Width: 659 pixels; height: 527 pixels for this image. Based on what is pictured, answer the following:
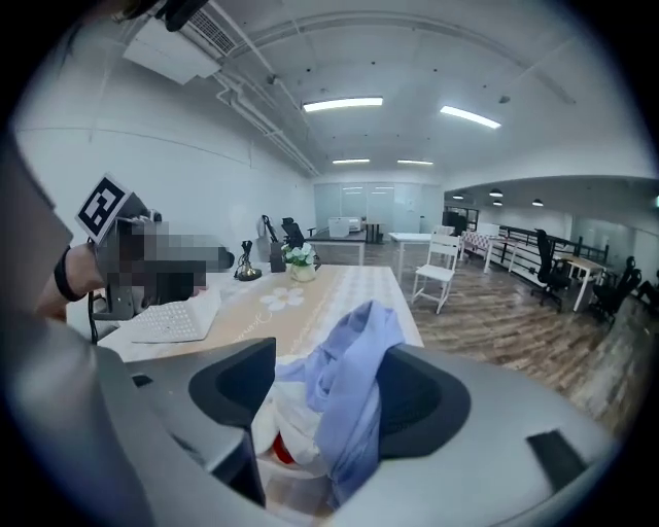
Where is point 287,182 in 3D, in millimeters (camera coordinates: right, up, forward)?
(-1208, 2247, 4059)

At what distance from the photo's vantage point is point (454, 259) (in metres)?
1.577

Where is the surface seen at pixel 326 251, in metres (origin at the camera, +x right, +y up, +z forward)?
(-0.099, 0.294, 4.575)

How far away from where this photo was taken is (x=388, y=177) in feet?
16.534

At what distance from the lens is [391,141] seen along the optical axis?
4255mm

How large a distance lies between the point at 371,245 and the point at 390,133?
3.653 m

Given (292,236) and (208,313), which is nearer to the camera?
(208,313)

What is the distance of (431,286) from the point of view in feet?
6.872

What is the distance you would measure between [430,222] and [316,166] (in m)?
4.835

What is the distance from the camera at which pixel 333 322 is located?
0.435 metres

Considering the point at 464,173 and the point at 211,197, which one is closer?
the point at 211,197

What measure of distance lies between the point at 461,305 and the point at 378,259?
2145 millimetres

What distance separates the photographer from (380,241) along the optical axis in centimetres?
563.0

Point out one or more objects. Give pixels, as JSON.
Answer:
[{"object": "light blue garment", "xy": [350, 391]}]

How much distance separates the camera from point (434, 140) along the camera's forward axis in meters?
3.665

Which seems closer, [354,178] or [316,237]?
[316,237]

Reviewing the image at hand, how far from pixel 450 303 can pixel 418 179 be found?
4994mm

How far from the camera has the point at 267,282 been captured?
0.710 meters
